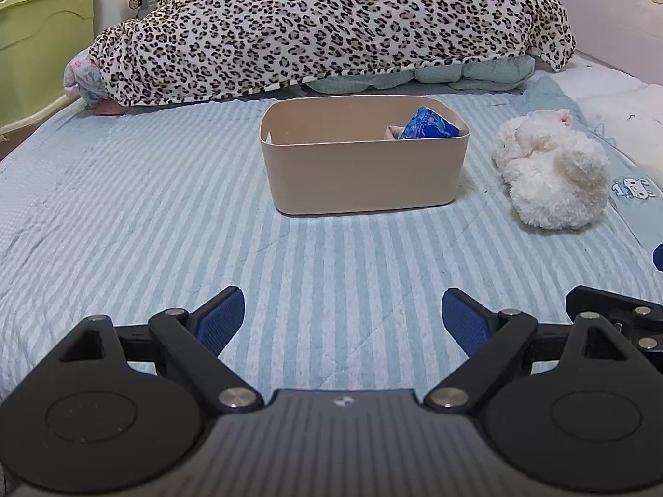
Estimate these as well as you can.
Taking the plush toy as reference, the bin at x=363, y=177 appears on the left side in the photo.
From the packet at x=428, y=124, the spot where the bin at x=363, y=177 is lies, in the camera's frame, 98 millimetres left, 81 millimetres down and 37 millimetres back.
